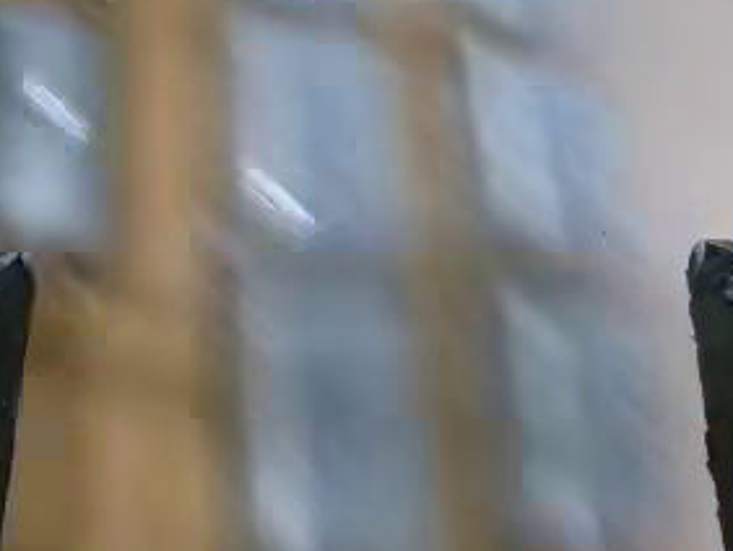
Distance of the spot at pixel [510, 79] from the lens? No need to be exact.
roughly 7 in

In terms of distance to the camera, which is greater: the spot at pixel [424, 3] or the spot at pixel [573, 528]?
the spot at pixel [424, 3]

What is the true 3D distance from the spot at pixel [409, 123] to the spot at pixel [510, 79]? No need to be exact.
roughly 1 in

What's the depth to the spot at pixel [544, 230]? No need to be exact.
roughly 7 in

What is the true 3D distance from the spot at pixel [544, 230] to the spot at pixel [573, 528]? No need to be exact.
roughly 2 in

